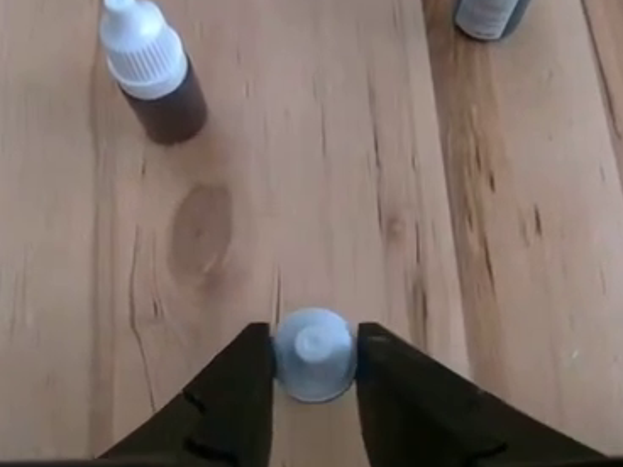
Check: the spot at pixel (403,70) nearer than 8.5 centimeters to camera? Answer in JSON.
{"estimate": false}
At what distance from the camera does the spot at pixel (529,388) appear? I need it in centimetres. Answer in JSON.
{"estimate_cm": 13.3}
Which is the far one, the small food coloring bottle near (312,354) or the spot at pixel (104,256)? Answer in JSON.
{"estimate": "spot at pixel (104,256)"}
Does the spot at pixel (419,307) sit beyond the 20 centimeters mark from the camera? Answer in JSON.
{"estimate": false}
